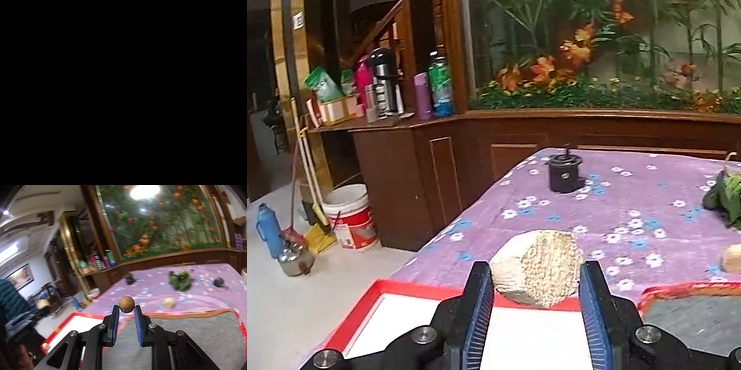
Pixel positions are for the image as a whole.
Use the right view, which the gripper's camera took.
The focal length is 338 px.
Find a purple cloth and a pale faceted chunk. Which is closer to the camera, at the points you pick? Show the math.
Purple cloth: at (634, 198), depth ≈ 60.2 cm
Pale faceted chunk: at (538, 268), depth ≈ 11.1 cm
Depths: 11.1 < 60.2
Closer: pale faceted chunk
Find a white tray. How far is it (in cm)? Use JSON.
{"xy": [399, 317], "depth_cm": 33.0}
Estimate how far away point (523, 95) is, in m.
1.52
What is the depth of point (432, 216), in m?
1.70
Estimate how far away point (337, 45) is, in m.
1.83
